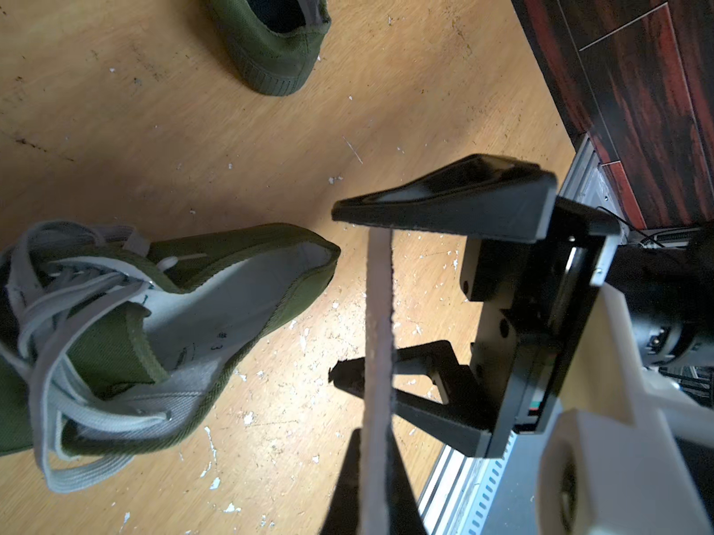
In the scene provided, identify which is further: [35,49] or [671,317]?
[35,49]

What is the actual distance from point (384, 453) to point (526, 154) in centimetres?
55.2

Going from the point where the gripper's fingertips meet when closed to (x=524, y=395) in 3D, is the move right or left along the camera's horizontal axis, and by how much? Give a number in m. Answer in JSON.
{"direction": "right", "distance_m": 0.080}

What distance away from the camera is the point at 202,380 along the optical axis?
0.175 m

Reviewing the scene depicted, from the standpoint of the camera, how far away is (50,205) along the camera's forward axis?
19.9 centimetres

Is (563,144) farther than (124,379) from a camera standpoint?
Yes

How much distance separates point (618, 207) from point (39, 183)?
3.105 feet

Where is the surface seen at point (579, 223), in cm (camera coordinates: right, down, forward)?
(9.0, -1.7, 12.0)

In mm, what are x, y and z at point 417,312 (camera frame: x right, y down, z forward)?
(75, 52, 365)

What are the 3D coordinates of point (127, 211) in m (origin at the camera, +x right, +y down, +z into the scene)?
(-0.165, -0.038, 0.220)

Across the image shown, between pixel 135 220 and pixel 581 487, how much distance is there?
27.8cm

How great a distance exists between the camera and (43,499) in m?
0.195

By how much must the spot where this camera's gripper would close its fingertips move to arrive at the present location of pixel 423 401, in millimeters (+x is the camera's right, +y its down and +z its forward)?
(36, 20, 73)

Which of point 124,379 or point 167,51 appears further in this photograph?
point 167,51

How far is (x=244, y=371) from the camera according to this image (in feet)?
0.853

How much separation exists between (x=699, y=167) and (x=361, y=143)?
67.0 cm

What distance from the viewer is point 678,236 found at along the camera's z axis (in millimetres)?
652

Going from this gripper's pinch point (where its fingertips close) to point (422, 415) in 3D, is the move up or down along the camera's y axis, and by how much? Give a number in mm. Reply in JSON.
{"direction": "down", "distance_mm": 25}

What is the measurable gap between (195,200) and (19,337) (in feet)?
0.454

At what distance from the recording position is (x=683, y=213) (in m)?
0.617

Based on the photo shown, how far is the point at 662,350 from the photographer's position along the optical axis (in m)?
0.141

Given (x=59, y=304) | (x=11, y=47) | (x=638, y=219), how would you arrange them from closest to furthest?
(x=59, y=304) → (x=11, y=47) → (x=638, y=219)

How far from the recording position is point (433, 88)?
0.385m

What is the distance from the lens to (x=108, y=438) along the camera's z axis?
0.480 ft

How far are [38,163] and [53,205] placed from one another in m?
0.025

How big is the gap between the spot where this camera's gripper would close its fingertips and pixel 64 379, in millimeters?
132

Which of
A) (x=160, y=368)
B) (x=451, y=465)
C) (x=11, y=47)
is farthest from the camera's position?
(x=451, y=465)
